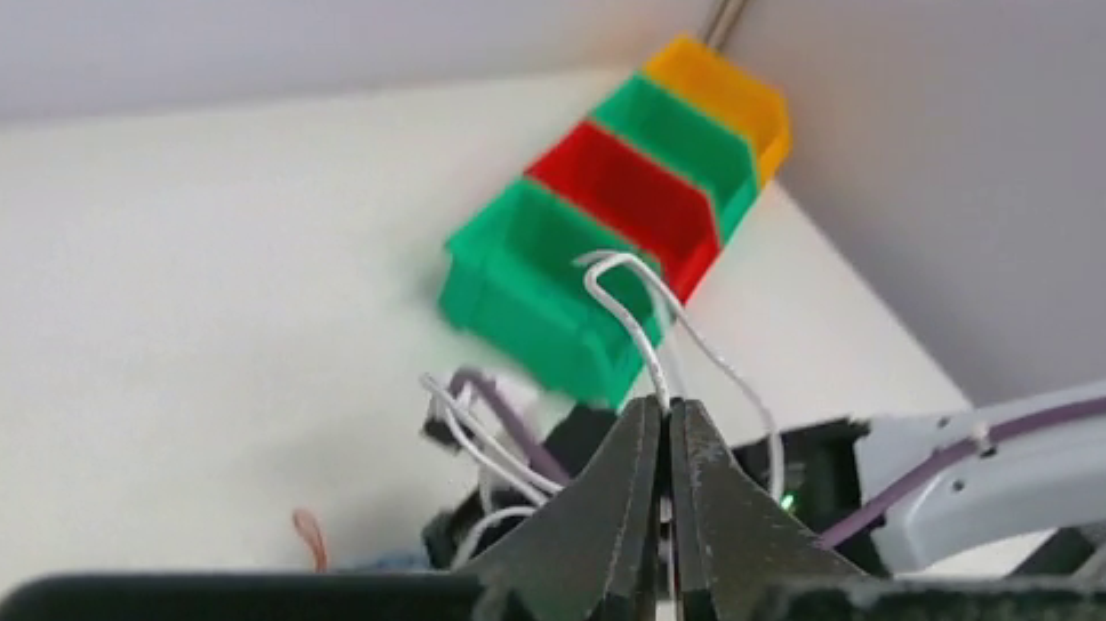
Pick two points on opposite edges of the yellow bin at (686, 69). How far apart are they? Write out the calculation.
Physical span ≈ 17.8 cm
Edge pixels: (671, 44), (785, 153)
Span in pixels = √((785 - 671)² + (153 - 44)²) = 158 px
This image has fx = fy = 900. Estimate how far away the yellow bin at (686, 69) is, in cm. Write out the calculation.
Distance = focal length · physical span / span in pixels = 900 · 17.8 / 158 = 101.4 cm
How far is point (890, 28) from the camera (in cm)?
94.9
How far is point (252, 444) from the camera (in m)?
0.597
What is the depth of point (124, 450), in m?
0.561
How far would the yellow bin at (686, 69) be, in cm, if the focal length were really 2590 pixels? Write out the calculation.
Distance = focal length · physical span / span in pixels = 2590 · 17.8 / 158 = 291.8 cm
